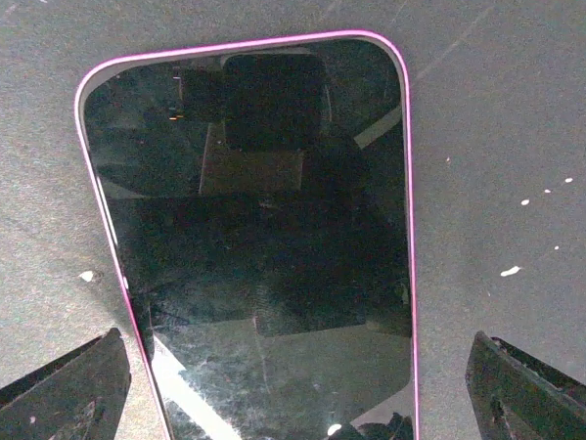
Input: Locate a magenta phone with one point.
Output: (265, 251)
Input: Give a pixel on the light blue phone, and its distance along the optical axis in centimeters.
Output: I can't spot any light blue phone.
